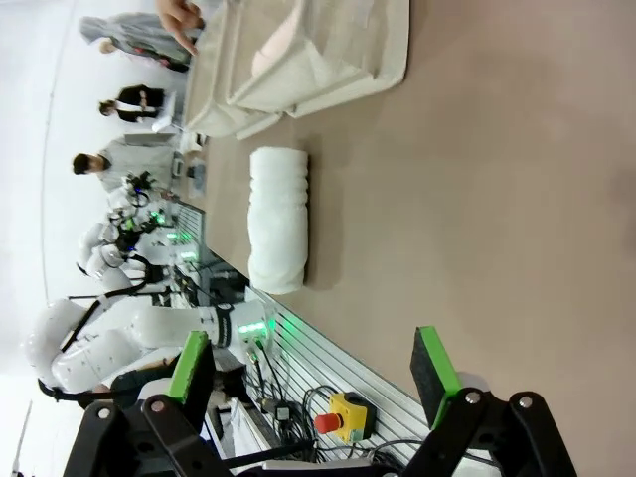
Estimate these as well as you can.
[request] Is the separation between the red button near [325, 423] and the camera under 50 centimeters?
[reply] No.
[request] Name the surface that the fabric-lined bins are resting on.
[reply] A brown tabletop.
[request] Along the viewing direction, how far away is the point at [465, 325]?
[reply] 28.9 centimeters.
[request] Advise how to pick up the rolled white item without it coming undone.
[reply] Grip it gently around the middle.
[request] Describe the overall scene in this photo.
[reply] A brown table holds a rolled white cloth and some pale bins, with a gripper's black and green fingers in the foreground. White robot arms with green lights stand along the table's edge, near cables and a yellow box with a red button. Several people are in the background of the bright room, and the view appears turned on its side.
[request] Camera-to-white towel near [279, 220] range?
[reply] 48.8 centimeters.
